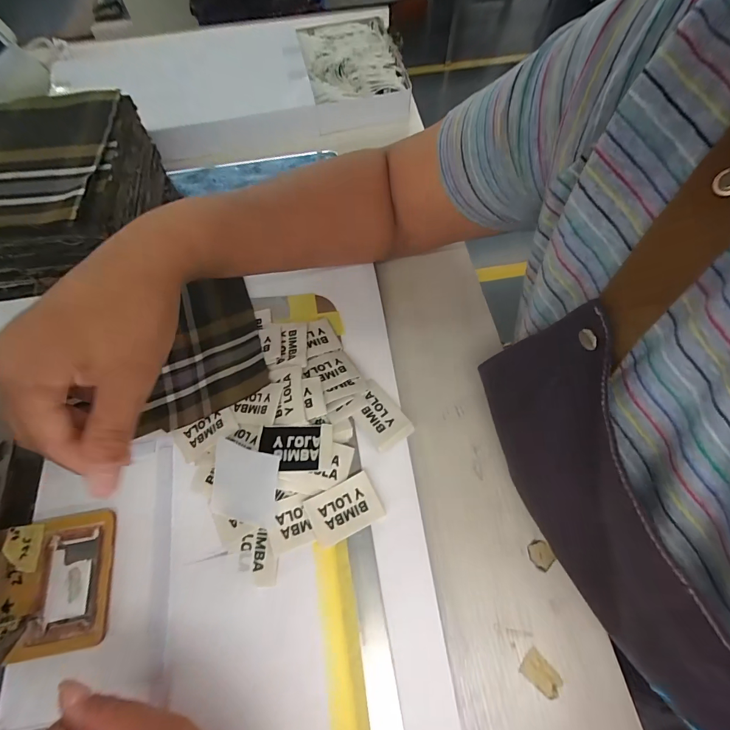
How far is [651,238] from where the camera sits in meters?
0.171

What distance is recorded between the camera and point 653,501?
18.0 cm

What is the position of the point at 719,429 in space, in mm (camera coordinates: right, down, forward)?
(155, 28, 159)

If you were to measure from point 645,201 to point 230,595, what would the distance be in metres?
0.328

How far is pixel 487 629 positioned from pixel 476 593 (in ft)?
0.071

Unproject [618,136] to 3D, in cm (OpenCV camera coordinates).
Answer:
(12.0, -10.8, 17.2)

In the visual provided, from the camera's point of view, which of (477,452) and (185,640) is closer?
(185,640)

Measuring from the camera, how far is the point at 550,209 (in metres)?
0.216

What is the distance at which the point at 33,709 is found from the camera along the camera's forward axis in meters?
0.222

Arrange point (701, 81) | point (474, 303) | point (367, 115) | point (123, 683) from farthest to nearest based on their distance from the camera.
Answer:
1. point (367, 115)
2. point (474, 303)
3. point (123, 683)
4. point (701, 81)

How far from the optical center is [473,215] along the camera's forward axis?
27.2 cm

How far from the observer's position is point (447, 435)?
11.85 inches

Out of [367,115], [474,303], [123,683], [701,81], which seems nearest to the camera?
[701,81]

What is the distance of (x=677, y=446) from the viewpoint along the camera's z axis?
172 mm

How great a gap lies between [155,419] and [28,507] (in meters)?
0.103

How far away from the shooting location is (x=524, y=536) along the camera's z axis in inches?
10.64

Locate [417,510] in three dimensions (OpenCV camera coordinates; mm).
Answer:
(38, 106, 264)

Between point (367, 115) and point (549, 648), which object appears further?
point (367, 115)

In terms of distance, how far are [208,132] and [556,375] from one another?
45.5 cm

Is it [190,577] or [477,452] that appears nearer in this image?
[190,577]

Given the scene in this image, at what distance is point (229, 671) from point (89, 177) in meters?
0.360

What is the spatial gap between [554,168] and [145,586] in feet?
1.203

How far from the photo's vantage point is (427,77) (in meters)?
2.189
